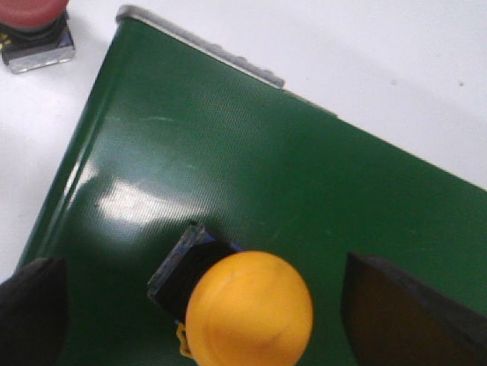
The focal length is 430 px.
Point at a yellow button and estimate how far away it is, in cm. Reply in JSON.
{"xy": [249, 314], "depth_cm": 12.6}
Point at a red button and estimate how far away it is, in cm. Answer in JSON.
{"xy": [16, 10], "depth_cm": 17.0}
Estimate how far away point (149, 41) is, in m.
0.187
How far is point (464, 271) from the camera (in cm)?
23.0
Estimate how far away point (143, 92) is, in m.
0.187
